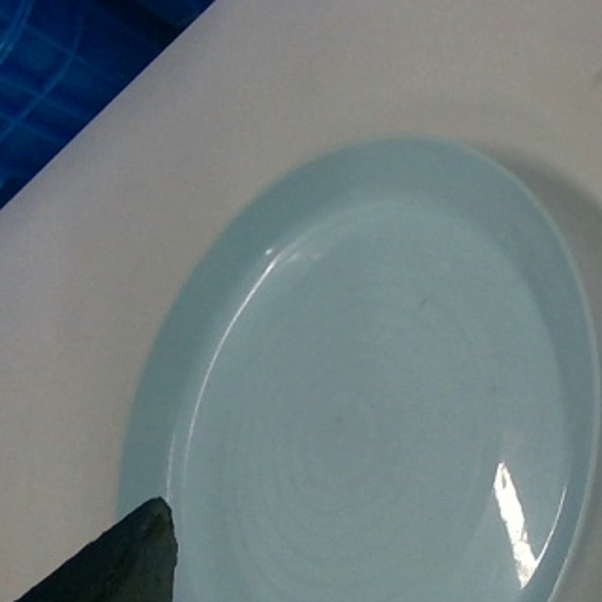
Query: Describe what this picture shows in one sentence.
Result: A shiny, empty pale blue-green plate sits on a white surface, with a dark gripper tip at the lower left and something deep blue in the upper left corner.
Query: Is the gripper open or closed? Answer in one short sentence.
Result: I can't tell, because only one dark tip of it is in view.
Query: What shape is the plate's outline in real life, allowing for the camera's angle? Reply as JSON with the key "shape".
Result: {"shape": "round"}
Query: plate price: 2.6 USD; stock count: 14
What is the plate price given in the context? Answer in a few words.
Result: 2.6 USD
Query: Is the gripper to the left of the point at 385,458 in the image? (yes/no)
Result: no
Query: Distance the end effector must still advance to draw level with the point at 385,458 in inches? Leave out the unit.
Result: 4.0
